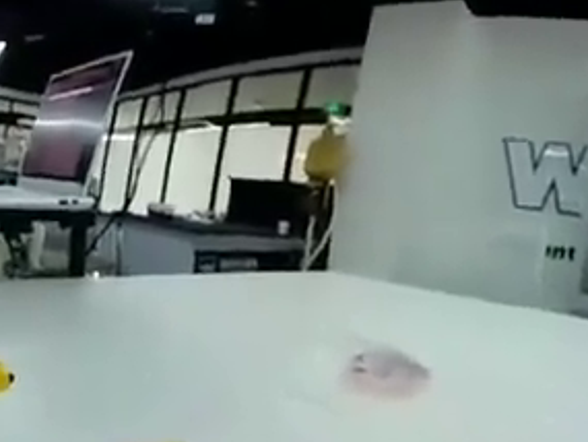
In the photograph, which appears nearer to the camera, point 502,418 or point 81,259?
point 502,418

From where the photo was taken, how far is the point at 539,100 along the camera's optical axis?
2465 mm

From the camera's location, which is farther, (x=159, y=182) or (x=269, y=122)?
(x=159, y=182)

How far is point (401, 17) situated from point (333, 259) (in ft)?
6.17

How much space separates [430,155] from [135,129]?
400.6 cm

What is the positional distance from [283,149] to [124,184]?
237.3 cm

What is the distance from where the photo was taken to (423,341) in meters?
0.57

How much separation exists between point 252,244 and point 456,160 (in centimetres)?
143.0

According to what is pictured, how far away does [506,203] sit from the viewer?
100.10 inches

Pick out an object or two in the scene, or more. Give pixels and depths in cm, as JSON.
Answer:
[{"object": "bag", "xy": [384, 370], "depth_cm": 41.1}]

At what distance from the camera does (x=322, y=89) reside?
161.02 inches

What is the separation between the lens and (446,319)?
2.485 ft

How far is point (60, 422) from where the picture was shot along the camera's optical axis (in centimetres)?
24.9

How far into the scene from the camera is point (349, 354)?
0.49 m

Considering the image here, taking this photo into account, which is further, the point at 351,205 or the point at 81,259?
the point at 351,205

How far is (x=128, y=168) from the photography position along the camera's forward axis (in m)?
5.33

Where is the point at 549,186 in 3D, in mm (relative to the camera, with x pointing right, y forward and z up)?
(1586, 2394, 242)

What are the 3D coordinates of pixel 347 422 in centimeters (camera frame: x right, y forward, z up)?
(3.6, 31.1, -15.5)
